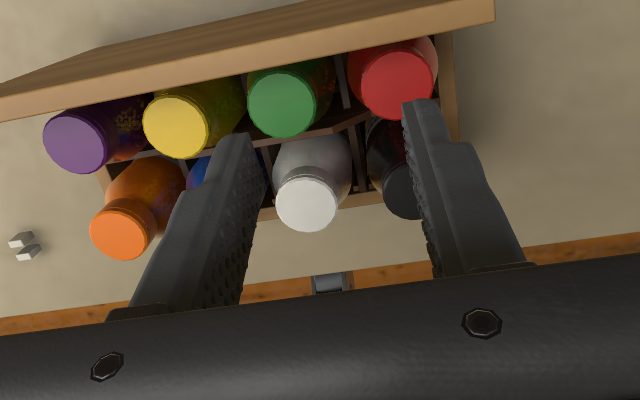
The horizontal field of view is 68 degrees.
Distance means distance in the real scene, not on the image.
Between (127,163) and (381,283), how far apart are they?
119.6 cm

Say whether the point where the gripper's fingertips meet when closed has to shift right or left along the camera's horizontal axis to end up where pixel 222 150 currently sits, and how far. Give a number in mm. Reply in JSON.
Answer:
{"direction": "left", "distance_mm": 32}

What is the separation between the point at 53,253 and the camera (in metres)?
0.379

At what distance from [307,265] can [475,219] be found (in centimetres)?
28.2

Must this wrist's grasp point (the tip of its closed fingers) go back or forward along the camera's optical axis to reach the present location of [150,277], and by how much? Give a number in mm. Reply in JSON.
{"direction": "back", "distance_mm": 52}

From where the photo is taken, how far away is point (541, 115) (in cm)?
30.2

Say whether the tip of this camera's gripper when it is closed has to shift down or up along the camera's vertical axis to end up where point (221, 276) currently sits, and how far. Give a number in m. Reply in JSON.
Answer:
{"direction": "down", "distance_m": 0.035}

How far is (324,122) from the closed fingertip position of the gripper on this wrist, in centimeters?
9.5

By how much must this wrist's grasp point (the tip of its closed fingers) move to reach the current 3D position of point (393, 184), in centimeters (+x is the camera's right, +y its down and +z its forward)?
(3.0, 1.1, 6.2)

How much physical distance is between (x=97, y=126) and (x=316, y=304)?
0.602 feet

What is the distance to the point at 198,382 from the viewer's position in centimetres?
6.0

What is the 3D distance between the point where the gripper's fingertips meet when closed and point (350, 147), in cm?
11.9

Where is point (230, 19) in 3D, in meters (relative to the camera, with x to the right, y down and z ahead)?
(-0.051, -0.103, 0.272)

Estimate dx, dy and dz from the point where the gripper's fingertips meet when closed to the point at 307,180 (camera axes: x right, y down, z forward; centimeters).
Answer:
(-0.9, 0.9, 6.4)

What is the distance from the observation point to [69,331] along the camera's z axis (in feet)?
0.240

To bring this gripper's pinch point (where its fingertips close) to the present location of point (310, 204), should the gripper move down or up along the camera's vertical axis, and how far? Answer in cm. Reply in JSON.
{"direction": "down", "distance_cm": 2.0}

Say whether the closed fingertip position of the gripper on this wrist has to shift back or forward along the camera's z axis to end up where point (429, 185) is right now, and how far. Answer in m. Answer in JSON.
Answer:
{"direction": "back", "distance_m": 0.046}

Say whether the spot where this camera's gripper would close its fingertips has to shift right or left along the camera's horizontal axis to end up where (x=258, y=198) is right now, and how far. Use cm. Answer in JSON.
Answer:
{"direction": "left", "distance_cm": 2.2}

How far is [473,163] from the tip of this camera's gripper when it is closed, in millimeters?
55

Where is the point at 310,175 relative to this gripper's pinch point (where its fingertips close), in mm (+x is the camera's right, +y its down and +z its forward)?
(-7, 6, 67)
